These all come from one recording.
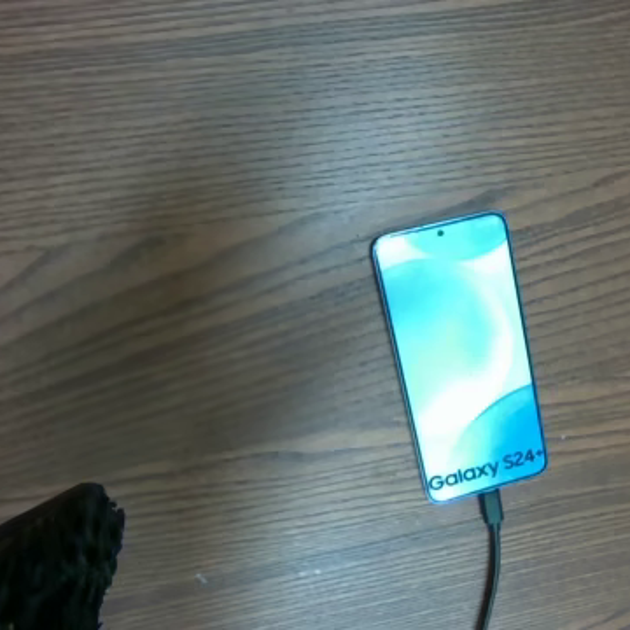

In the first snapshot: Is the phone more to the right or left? Right
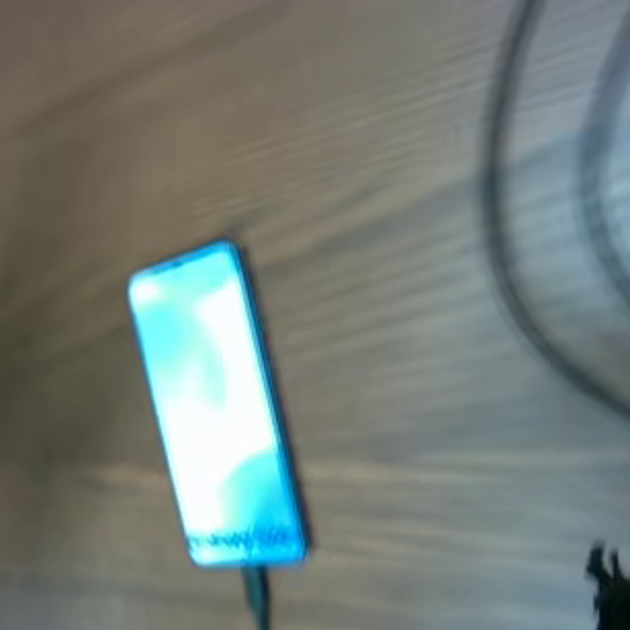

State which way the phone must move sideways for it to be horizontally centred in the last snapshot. Right
